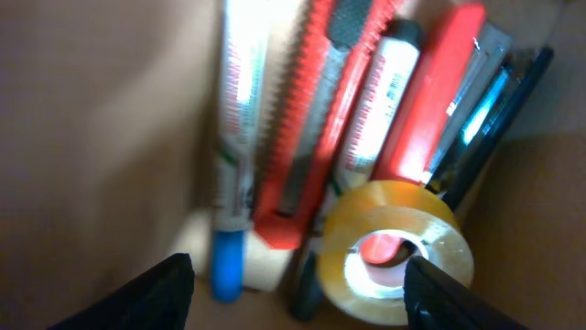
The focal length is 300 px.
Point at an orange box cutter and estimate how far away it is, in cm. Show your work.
Location: (414, 137)
Edges: (410, 85), (450, 101)
Size in pixels = √((450 - 410)² + (101 - 85)²) = 43 px
Physical size ≈ 1.5 cm
Distance from the camera = focal length · physical size / size in pixels = 300 · 1.5 / 43 = 10.5 cm
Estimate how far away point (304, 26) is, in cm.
11.5
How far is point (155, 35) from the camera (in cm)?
12.2
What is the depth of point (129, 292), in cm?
6.7
